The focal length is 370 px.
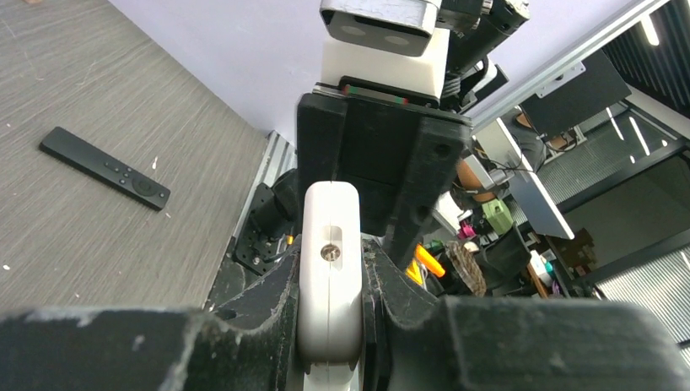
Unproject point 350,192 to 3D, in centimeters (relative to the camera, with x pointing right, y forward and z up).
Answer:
(0.2, 10.8, 0.1)

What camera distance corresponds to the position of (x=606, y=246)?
152.47 inches

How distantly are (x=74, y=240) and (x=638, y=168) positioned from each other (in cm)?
499.8

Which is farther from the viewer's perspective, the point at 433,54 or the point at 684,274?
the point at 684,274

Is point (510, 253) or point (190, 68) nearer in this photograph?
point (190, 68)

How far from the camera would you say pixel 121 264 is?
412 mm

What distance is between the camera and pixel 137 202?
18.69 inches

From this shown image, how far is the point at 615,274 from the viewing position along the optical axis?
146.30 inches

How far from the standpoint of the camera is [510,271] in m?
2.722

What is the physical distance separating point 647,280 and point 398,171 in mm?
4564

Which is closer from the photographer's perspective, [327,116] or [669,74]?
[327,116]

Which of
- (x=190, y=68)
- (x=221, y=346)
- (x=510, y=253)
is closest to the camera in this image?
(x=221, y=346)

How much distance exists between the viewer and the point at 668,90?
3851 mm

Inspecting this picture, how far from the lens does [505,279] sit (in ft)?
9.038

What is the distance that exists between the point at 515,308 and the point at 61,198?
0.495 metres

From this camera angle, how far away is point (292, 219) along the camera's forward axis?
59.3 centimetres

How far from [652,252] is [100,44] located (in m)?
4.624

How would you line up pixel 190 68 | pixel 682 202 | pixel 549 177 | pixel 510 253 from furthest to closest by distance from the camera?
pixel 549 177
pixel 682 202
pixel 510 253
pixel 190 68

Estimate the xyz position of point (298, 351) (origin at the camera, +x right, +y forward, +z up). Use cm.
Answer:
(-1.2, 9.0, -3.9)

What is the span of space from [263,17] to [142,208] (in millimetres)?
447

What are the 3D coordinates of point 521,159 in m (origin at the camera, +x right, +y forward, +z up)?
(0.449, 0.923, 0.092)

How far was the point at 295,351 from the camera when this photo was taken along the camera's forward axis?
0.088 metres

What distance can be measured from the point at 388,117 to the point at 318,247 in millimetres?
90
